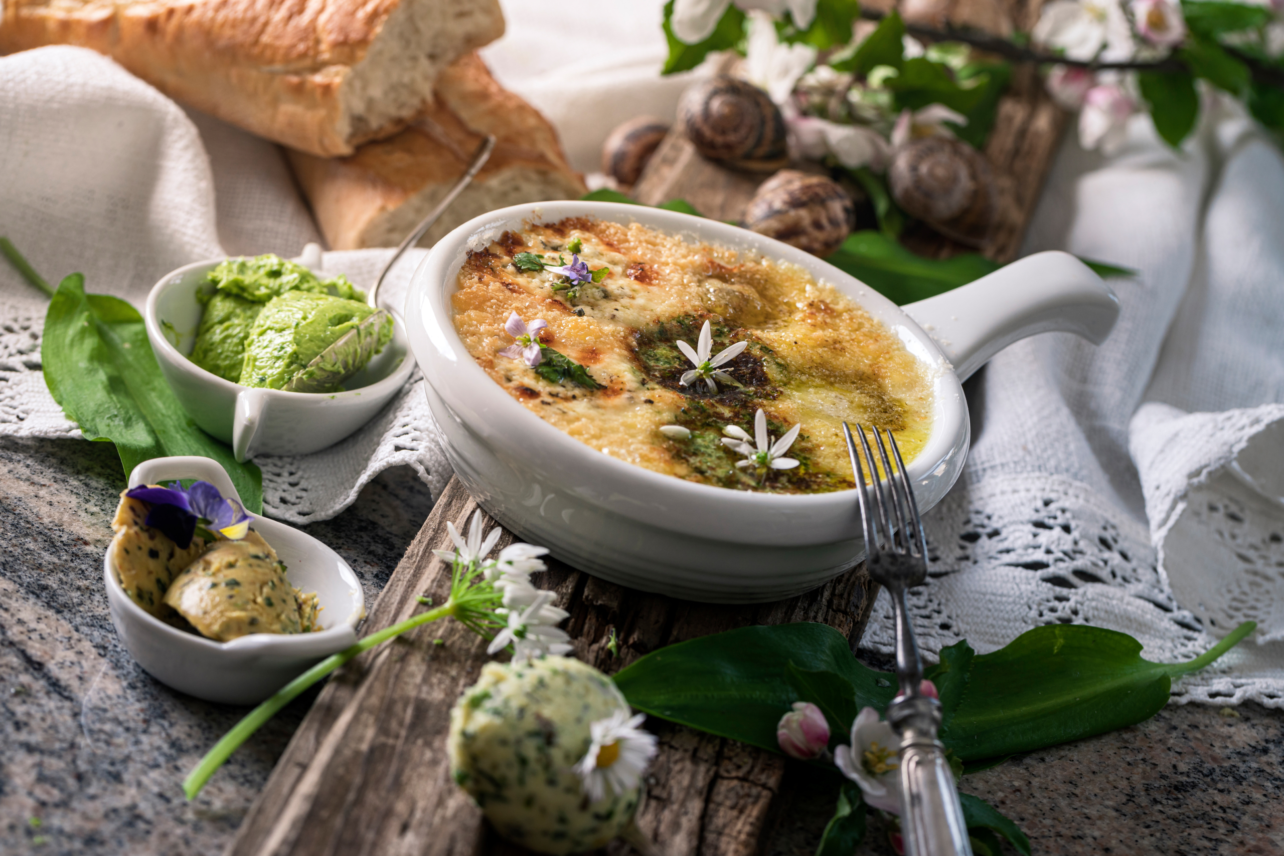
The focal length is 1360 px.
breadth of the baguette loaf at pixel 437,165 = 57 mm
object length the browned cheese crust at pixel 649,369 = 133 mm
measured depth of the baguette loaf at pixel 437,165 = 520 mm
